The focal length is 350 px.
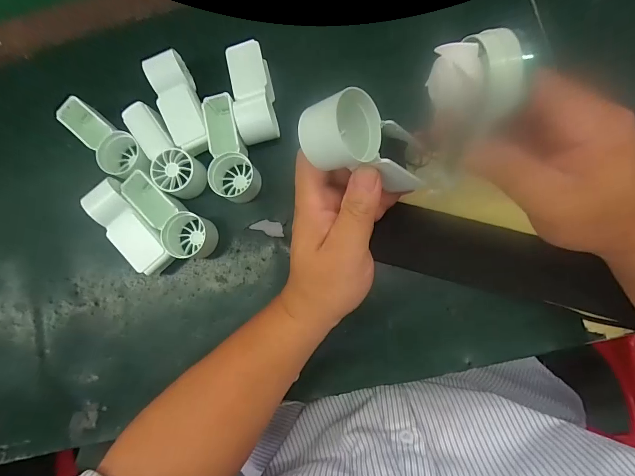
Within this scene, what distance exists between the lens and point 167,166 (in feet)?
1.01

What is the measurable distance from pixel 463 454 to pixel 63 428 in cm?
34.9

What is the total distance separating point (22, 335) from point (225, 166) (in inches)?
10.01

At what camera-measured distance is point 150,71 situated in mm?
316

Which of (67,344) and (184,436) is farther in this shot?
(67,344)

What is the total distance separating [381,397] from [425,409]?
0.04 metres

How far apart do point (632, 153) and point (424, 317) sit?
18.2cm

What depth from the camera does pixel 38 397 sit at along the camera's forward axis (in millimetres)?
334

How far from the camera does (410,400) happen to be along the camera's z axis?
0.32m

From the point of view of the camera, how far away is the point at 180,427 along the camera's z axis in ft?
0.80

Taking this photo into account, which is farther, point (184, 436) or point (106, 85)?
point (106, 85)

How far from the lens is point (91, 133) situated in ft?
1.20

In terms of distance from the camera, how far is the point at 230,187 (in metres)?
0.33

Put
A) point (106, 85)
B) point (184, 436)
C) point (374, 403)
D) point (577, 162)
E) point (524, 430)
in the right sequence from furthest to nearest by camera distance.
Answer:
point (106, 85), point (374, 403), point (524, 430), point (184, 436), point (577, 162)

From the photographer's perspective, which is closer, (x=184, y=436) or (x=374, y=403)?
(x=184, y=436)

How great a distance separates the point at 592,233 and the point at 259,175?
0.25m

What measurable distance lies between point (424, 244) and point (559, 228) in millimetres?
153

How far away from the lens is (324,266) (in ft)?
0.71

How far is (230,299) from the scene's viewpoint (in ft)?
1.06

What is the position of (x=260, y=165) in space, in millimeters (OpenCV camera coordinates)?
(-54, -69, 334)

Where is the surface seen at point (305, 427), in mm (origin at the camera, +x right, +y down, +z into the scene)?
(-11, 183, 340)

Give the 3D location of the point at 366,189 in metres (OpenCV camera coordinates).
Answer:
(0.030, -0.030, 0.217)

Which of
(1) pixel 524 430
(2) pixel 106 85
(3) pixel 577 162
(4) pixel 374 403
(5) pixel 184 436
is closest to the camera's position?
(3) pixel 577 162
